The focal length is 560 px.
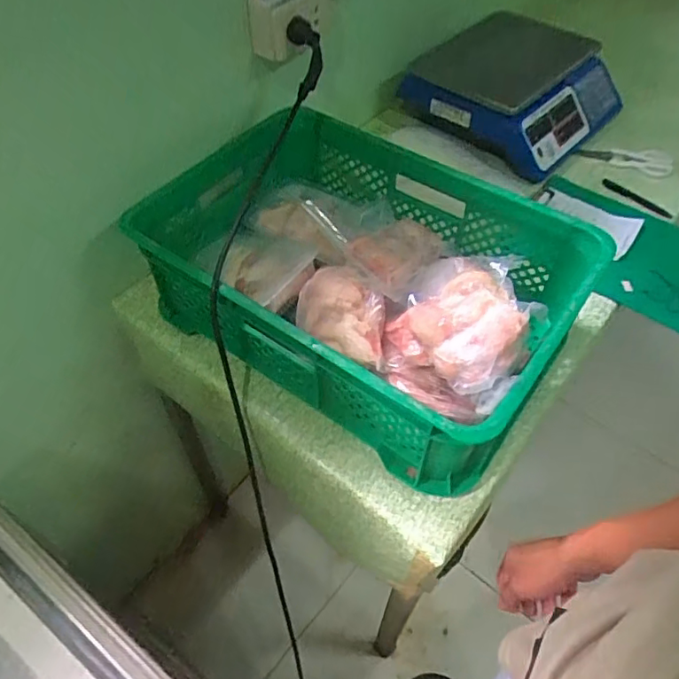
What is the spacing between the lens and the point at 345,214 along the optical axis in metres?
0.831

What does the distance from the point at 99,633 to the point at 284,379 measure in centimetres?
32.1

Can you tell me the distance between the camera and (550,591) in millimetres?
609

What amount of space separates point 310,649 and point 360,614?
0.432ft

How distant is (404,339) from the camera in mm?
616

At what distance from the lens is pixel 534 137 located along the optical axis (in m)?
1.023

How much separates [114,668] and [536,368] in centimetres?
49.2

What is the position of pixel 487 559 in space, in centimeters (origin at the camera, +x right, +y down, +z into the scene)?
(37.0, 55.3, 139.3)

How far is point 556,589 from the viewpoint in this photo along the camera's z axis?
60.3cm

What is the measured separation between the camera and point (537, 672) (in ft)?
1.406

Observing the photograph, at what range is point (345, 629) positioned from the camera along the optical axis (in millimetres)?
1261

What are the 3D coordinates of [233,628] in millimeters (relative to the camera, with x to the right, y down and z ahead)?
(-234, 638, 1224)

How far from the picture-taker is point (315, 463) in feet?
2.202

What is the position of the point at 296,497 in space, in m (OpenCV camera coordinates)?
(-0.058, 0.213, 0.747)

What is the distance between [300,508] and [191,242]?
0.398 meters

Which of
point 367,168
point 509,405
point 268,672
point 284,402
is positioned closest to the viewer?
point 509,405

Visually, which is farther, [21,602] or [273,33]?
[273,33]

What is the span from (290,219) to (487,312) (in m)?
0.356

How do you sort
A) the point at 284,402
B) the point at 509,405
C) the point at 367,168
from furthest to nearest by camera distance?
the point at 367,168, the point at 284,402, the point at 509,405

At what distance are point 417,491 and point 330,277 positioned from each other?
26.8cm

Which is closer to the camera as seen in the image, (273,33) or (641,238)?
(273,33)

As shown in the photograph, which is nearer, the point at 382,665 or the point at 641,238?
the point at 641,238

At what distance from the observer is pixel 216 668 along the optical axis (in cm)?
118.0
